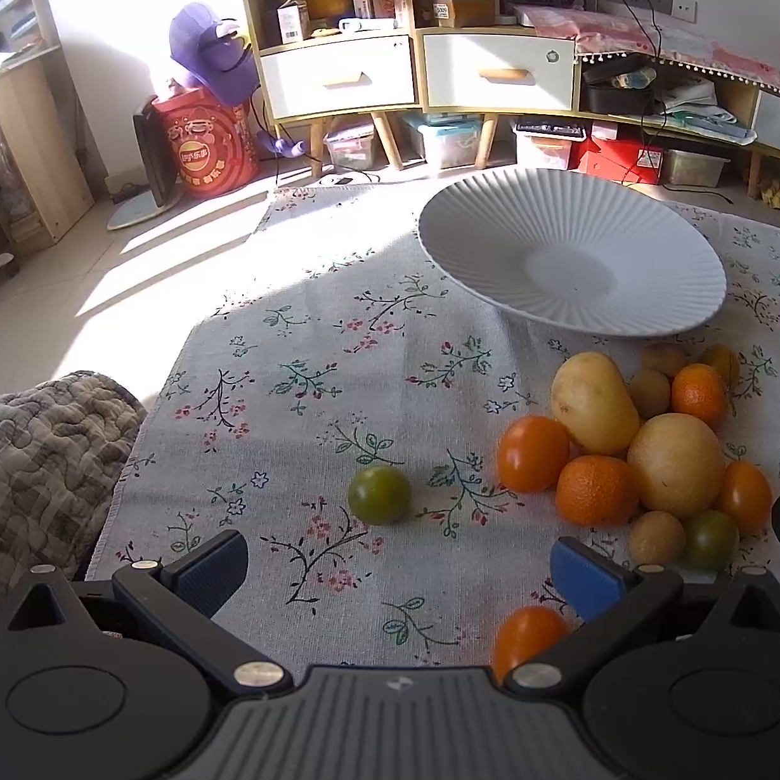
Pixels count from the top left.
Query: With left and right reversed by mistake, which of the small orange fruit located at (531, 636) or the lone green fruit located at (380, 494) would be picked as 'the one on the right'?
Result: The lone green fruit
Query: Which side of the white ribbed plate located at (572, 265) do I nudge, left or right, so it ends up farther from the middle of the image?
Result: Left
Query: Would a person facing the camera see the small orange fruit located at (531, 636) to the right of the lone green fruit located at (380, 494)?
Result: No
